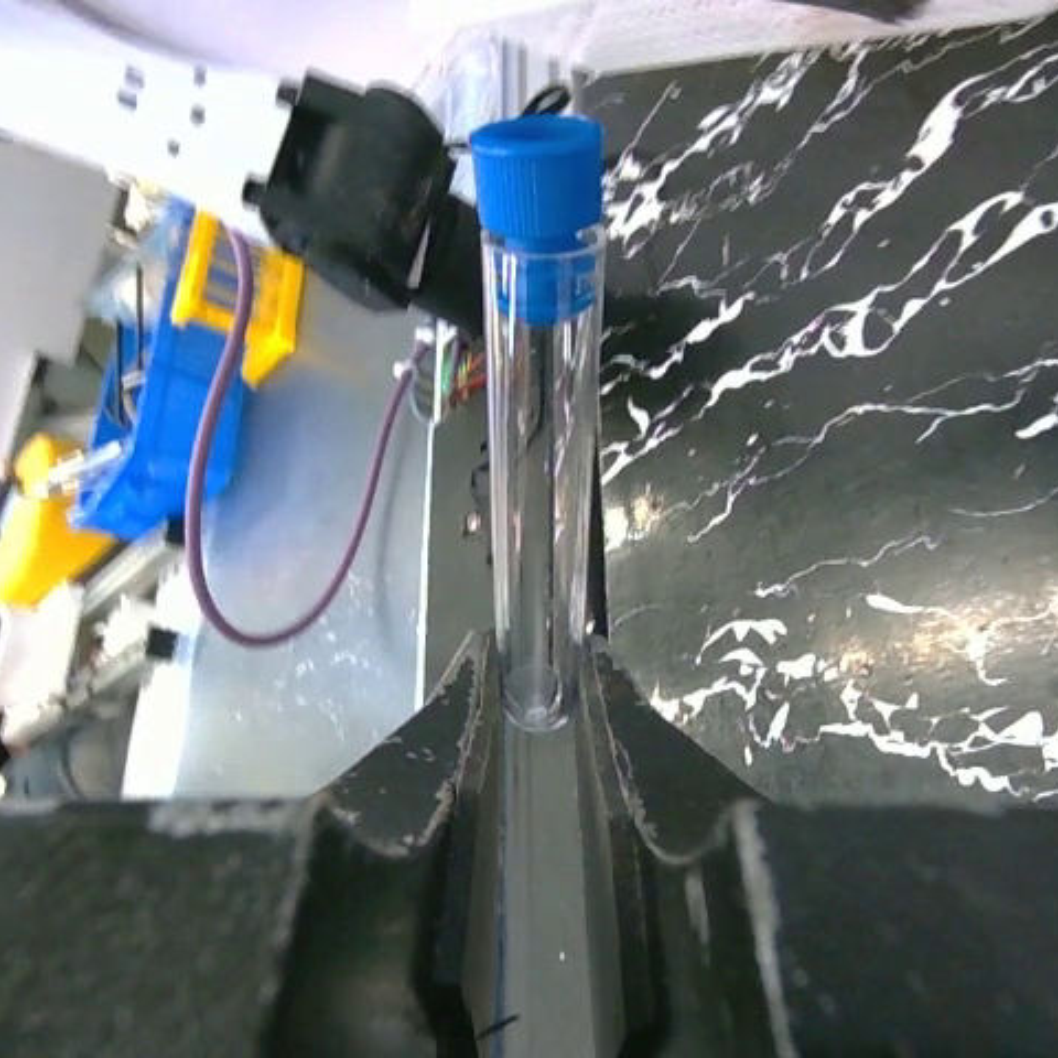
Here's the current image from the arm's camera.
The span of the tube from edge to edge is 1.2cm.
The camera sees the tube at a depth of 8.5cm.
